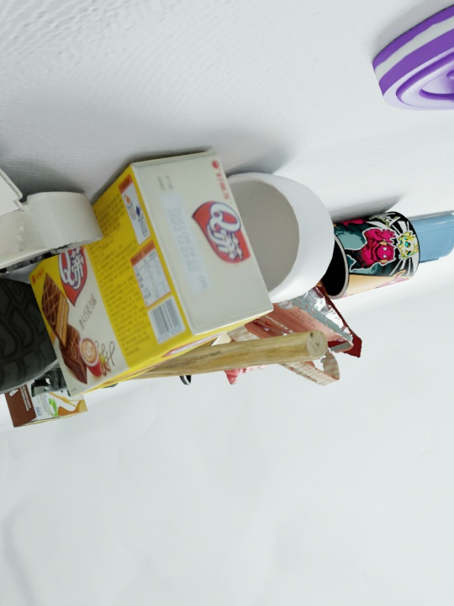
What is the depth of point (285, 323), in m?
0.751
